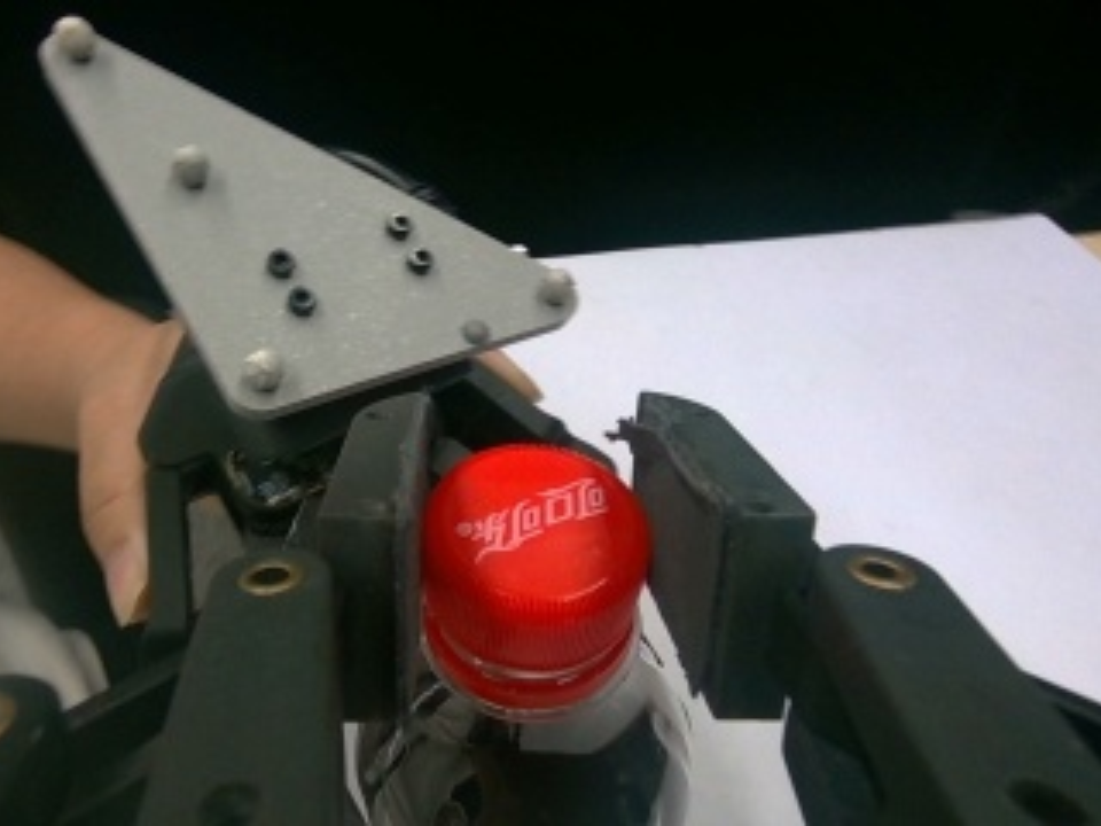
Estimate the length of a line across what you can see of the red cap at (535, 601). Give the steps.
Physical span ≈ 3.3 cm
Opposite edges: (535, 445), (535, 710)
Span in pixels = 710 - 445 = 265 px
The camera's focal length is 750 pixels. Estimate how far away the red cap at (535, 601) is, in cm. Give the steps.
Depth = focal length × physical span / span in pixels = 750 × 3.3 / 265 = 9.3 cm
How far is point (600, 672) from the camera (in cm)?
9.1
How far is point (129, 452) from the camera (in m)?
0.183
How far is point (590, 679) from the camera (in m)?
0.091
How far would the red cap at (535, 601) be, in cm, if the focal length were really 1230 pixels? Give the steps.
Depth = focal length × physical span / span in pixels = 1230 × 3.3 / 265 = 15.3 cm
